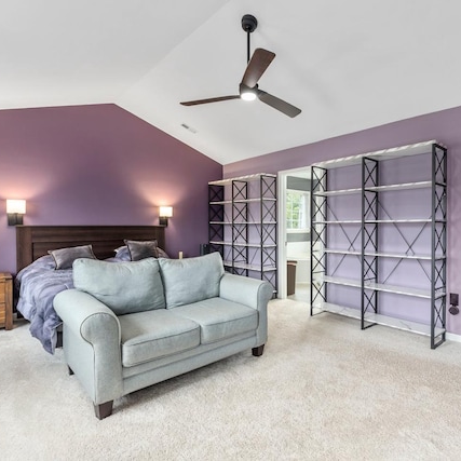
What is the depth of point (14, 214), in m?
4.246
